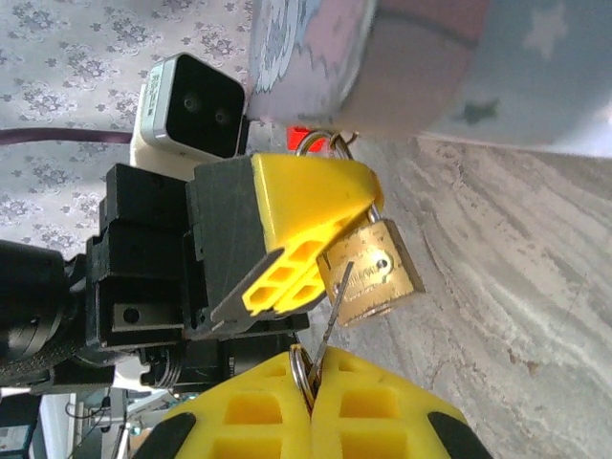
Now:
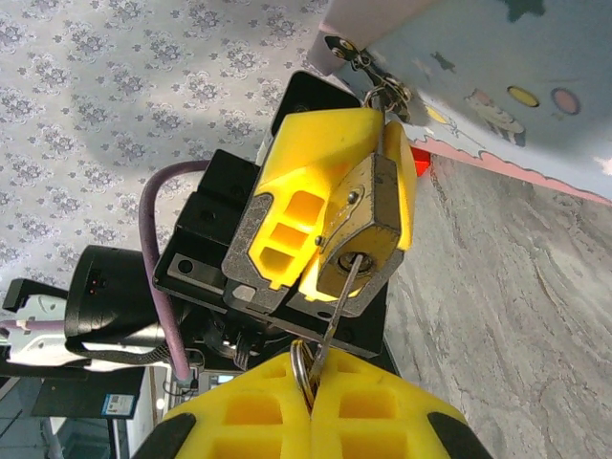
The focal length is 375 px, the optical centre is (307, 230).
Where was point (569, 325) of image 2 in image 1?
[457, 297]
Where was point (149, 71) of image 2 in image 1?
[14, 41]
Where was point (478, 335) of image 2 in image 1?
[374, 318]
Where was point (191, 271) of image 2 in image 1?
moved
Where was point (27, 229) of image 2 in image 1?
out of view
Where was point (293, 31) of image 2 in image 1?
[189, 2]
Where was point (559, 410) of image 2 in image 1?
[451, 398]
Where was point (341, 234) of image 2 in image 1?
moved
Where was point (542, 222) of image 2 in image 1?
[427, 181]
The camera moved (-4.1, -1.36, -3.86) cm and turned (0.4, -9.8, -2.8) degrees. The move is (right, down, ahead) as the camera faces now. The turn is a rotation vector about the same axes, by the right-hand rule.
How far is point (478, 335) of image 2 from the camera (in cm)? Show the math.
Same point in image 1: (374, 318)
Lens distortion: small
Corrected for the turn = (374, 318) rotated by (-0.4, 9.8, 2.8) degrees = (438, 330)
Shift in x = 438 − 478 = -40 px
Pixels from centre = 438 − 307 = 131 px
Depth = (focal length × move right − pixels from centre × move ahead) / shift = (375 × (-4.1) − 131 × (-3.86)) / (-40) = (-1537.5 − (-505.66)) / (-40) = -1031.84 / (-40) = 25.8 cm
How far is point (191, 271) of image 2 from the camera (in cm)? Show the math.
Same point in image 1: it moved, so can't triangulate
Depth by eye ≈ 15.4 cm
